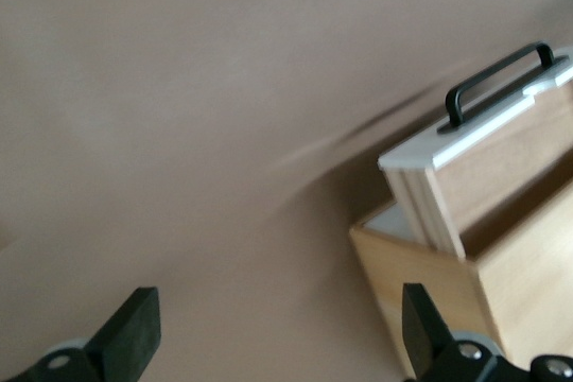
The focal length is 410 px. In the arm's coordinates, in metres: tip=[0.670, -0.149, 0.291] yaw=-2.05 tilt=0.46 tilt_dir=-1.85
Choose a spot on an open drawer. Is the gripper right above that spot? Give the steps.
Open drawer: pixel (507, 165)
Going straight down, the gripper lands at: (176, 198)
Error right in the image ≈ 0.336 m
Error up in the image ≈ 0.027 m
Image right, in the arm's axes = (cos(yaw), sin(yaw)) = (cos(-2.05), sin(-2.05)) = (-0.461, -0.887)
Image up, in the arm's axes = (-sin(yaw), cos(yaw)) = (0.887, -0.461)
Move = error right * image right + error up * image up = 0.336 * (-0.461, -0.887) + 0.027 * (0.887, -0.461) = (-0.131, -0.310) m
New position = tip + move = (0.670, -0.149) + (-0.131, -0.310) = (0.539, -0.459) m
Distance to move = sqrt((-0.131)^2 + (-0.310)^2) = 0.337 m
Lined up (within 0.02 m)? 0.337 >= 0.02, so no
